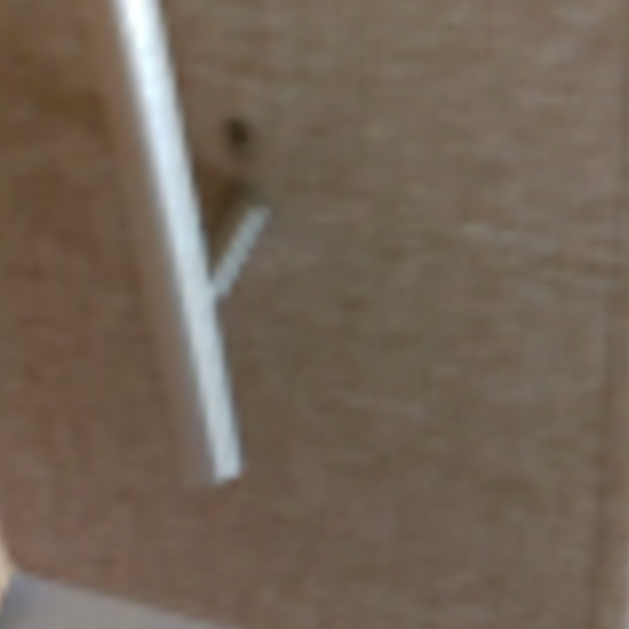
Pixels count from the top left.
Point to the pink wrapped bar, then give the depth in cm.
I don't see a pink wrapped bar.
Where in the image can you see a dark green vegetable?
This image doesn't seem to have a dark green vegetable in it.
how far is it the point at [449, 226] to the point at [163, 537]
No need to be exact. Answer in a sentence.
The Euclidean distance from the point at [449, 226] to the point at [163, 537] measures 13 cm.
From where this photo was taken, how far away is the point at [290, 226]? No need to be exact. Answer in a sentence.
Seen from the camera, the point at [290, 226] lies at a depth of 22 cm.
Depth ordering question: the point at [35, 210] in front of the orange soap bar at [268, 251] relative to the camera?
I don't see the orange soap bar anywhere in the frame.
